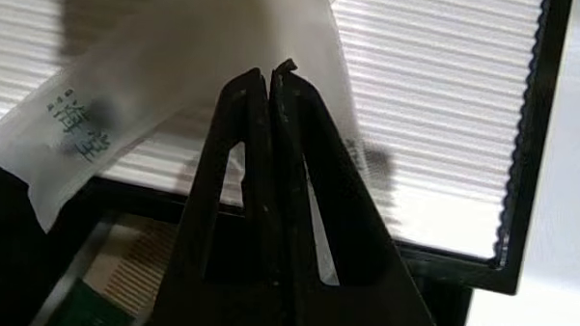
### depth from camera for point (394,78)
~20.8 cm

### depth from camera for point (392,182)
~20.9 cm

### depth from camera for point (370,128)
~20.8 cm

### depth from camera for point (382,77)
~20.8 cm

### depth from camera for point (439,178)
~21.1 cm

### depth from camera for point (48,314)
~24.7 cm

